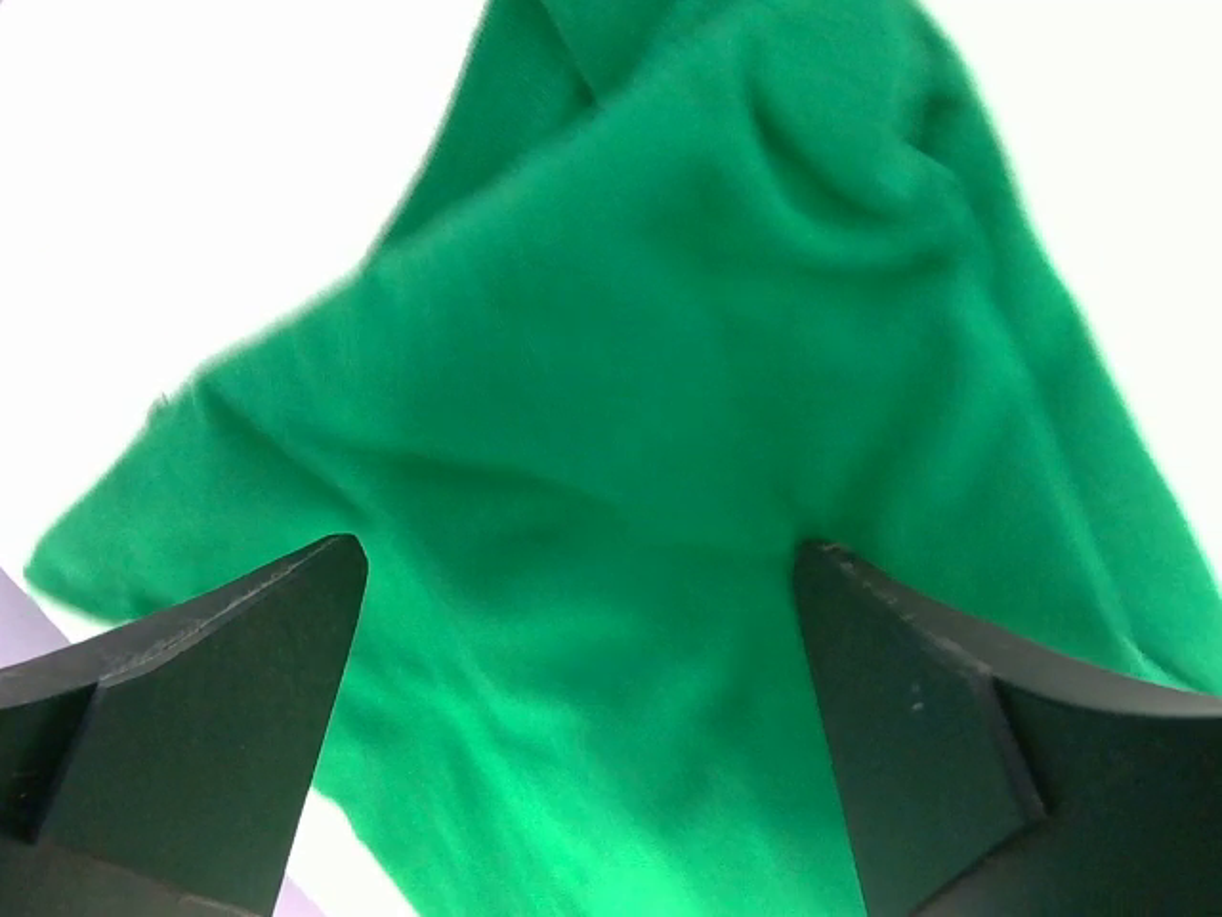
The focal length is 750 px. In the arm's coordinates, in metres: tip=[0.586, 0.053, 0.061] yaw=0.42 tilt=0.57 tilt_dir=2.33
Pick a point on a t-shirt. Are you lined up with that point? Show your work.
T-shirt: at (650, 383)
Where the gripper would land: (575, 555)
Gap right in the image ≈ 0.014 m
Gap up in the image ≈ 0.037 m
Image right, in the arm's axes = (cos(yaw), sin(yaw)) = (cos(0.42), sin(0.42)) = (0.913, 0.408)
Image up, in the arm's axes = (-sin(yaw), cos(yaw)) = (-0.408, 0.913)
Move = gap right × image right + gap up × image up = 0.014 × (0.913, 0.408) + 0.037 × (-0.408, 0.913) = (-0.002, 0.039) m
New position = tip + move = (0.586, 0.053) + (-0.002, 0.039) = (0.584, 0.092) m
Length of the move = √((-0.002)² + 0.039²) = 0.039 m
Lined up (within 0.02 m)? 0.039 ≥ 0.02, so no
